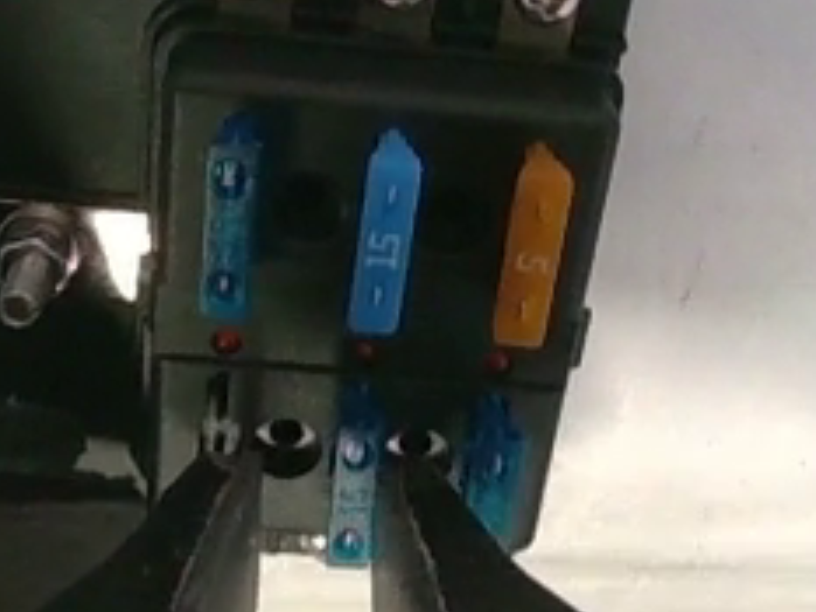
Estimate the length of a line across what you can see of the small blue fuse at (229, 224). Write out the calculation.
Real span ≈ 2.2 cm
Edges: (224, 320), (237, 114)
Apparent span = √((237 - 224)² + (320 - 114)²) = 206 px
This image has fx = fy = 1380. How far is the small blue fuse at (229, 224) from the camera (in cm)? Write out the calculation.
Depth = focal length × real span / apparent span = 1380 × 2.2 / 206 = 14.7 cm
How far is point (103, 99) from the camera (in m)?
0.150
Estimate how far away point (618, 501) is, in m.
0.185
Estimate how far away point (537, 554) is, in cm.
19.0
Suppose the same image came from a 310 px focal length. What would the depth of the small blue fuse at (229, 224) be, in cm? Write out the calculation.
Depth = focal length × real span / apparent span = 310 × 2.2 / 206 = 3.3 cm
